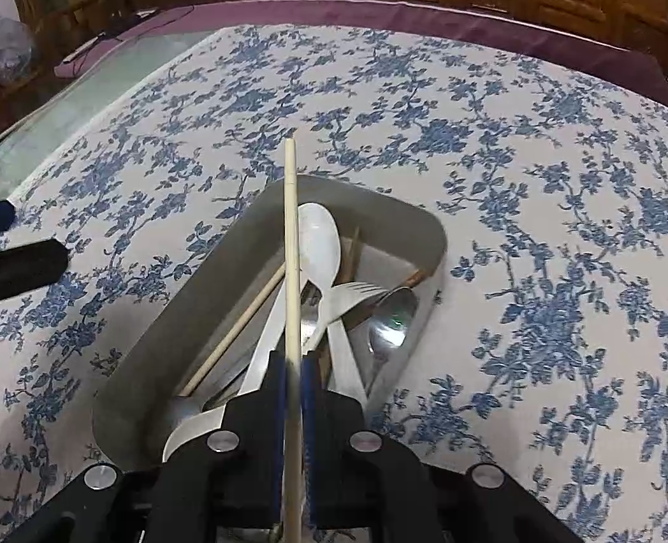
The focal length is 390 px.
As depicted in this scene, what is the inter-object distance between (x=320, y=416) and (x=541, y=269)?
0.23 meters

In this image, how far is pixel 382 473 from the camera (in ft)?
0.23

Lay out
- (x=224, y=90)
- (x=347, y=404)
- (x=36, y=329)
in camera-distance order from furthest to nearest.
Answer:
(x=224, y=90)
(x=36, y=329)
(x=347, y=404)

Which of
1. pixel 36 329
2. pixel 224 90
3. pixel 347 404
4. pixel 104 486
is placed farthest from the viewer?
pixel 224 90

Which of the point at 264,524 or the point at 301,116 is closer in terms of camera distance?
the point at 264,524

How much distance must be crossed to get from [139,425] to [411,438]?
6.28 inches

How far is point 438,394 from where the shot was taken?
21.6 centimetres

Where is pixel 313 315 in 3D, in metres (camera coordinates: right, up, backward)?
(-0.012, -0.026, -0.232)

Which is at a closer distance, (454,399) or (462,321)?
(454,399)

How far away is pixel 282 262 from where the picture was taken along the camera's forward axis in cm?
28.2

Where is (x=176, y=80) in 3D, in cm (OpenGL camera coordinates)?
(-23.3, 29.2, -51.1)

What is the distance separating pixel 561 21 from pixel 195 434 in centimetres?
124.7

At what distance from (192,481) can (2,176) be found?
0.66m

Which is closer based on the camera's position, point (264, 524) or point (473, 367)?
point (264, 524)

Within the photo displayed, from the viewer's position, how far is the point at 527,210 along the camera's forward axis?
0.29 meters

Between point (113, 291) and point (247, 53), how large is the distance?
44.2 centimetres

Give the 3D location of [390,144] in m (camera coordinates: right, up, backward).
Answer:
(0.055, 0.118, -0.355)

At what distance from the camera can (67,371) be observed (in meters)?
0.24

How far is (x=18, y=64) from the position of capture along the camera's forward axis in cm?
110.3

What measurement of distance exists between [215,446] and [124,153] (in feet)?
1.43

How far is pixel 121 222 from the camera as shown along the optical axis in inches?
13.02

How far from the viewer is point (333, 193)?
259mm

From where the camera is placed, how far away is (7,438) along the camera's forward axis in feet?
0.67
